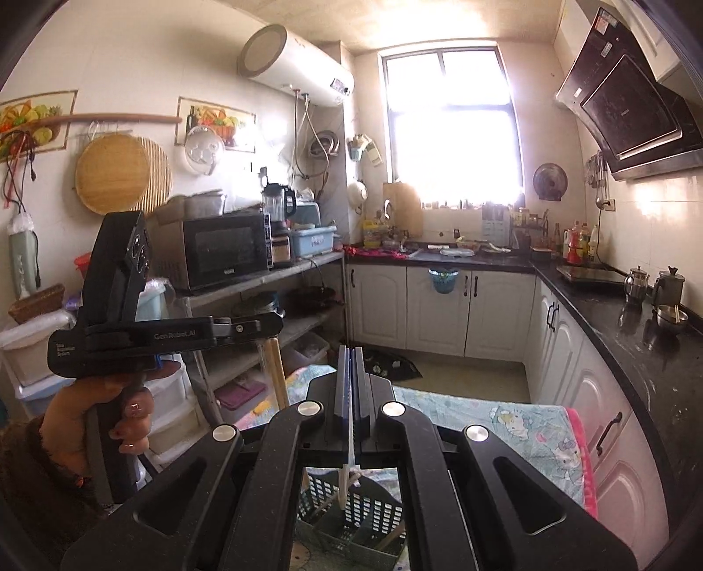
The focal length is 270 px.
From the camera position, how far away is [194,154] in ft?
3.559

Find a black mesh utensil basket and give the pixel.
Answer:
(352, 518)

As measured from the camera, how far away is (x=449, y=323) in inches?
63.60

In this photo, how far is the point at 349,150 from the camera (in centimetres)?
193.3

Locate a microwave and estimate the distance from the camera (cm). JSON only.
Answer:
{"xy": [224, 248], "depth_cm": 96.0}

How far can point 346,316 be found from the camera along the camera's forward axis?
189.2cm

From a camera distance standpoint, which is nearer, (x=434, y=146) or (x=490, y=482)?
(x=490, y=482)

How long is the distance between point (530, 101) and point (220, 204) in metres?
2.312

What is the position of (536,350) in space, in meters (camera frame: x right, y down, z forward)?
(1.013, 0.335, 1.178)

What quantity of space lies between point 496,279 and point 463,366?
2.024 ft

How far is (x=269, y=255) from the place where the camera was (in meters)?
1.168

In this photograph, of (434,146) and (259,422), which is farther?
(434,146)

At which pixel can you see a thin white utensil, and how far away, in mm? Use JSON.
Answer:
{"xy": [347, 479], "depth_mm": 263}

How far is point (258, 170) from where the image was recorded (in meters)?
1.517

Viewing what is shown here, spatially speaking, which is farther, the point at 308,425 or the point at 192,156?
the point at 192,156

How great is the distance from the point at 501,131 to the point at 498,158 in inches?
9.89

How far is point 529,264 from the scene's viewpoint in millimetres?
1349

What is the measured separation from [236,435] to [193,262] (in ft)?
3.152

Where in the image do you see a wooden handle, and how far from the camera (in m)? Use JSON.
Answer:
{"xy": [276, 374], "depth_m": 0.202}

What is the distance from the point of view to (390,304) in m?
1.764

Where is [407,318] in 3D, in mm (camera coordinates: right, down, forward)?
(382, 193, 1739)
